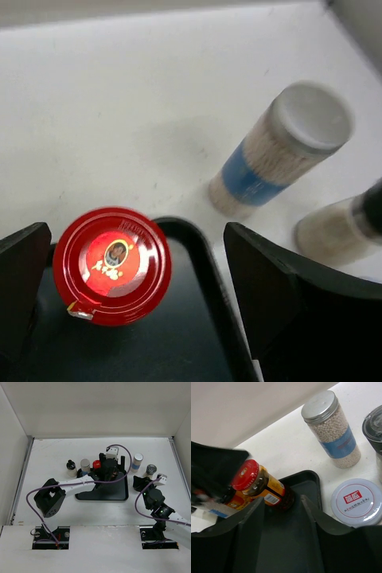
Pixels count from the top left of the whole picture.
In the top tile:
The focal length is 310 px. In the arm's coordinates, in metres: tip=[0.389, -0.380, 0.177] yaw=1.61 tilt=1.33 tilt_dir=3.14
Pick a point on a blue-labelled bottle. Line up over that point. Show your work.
Blue-labelled bottle: at (282, 151)
Spot straight below the gripper: (129, 246)
Offset right in the picture ≈ 0.112 m
Offset up in the picture ≈ 0.078 m
Picture right, in the arm's axes = (cos(yaw), sin(yaw)) = (cos(1.61), sin(1.61)) = (-0.039, 0.999)
Picture up, in the arm's axes = (-sin(yaw), cos(yaw)) = (-0.999, -0.039)
Move = offset right × picture right + offset up × picture up = 0.112 × (-0.039, 0.999) + 0.078 × (-0.999, -0.039) = (-0.082, 0.109) m
Goal = tip + move = (0.389, -0.380) + (-0.082, 0.109) = (0.307, -0.271) m
Distance to move = √((-0.082)² + 0.109²) = 0.136 m
Lined up to begin with (within 0.02 m)? 0.136 ≥ 0.02, so no
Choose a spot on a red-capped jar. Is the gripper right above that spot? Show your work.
Red-capped jar: at (112, 265)
Spot straight below the gripper: (129, 246)
Offset right in the picture ≈ -0.008 m
Offset up in the picture ≈ -0.011 m
Picture right, in the arm's axes = (cos(yaw), sin(yaw)) = (cos(1.61), sin(1.61)) = (-0.039, 0.999)
Picture up, in the arm's axes = (-sin(yaw), cos(yaw)) = (-0.999, -0.039)
Move = offset right × picture right + offset up × picture up = -0.008 × (-0.039, 0.999) + (-0.011) × (-0.999, -0.039) = (0.011, -0.008) m
Goal = tip + move = (0.389, -0.380) + (0.011, -0.008) = (0.400, -0.388) m
Distance to move = √(0.011² + (-0.008)²) = 0.014 m
Lined up (within 0.02 m)? 0.014 < 0.02, so yes
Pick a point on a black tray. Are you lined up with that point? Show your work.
Black tray: at (195, 327)
Spot straight below the gripper: (129, 246)
Offset right in the picture ≈ 0.080 m
Offset up in the picture ≈ -0.035 m
Picture right, in the arm's axes = (cos(yaw), sin(yaw)) = (cos(1.61), sin(1.61)) = (-0.039, 0.999)
Picture up, in the arm's axes = (-sin(yaw), cos(yaw)) = (-0.999, -0.039)
Move = offset right × picture right + offset up × picture up = 0.080 × (-0.039, 0.999) + (-0.035) × (-0.999, -0.039) = (0.032, 0.081) m
Goal = tip + move = (0.389, -0.380) + (0.032, 0.081) = (0.421, -0.299) m
Distance to move = √(0.032² + 0.081²) = 0.087 m
Lined up (within 0.02 m)? 0.087 ≥ 0.02, so no
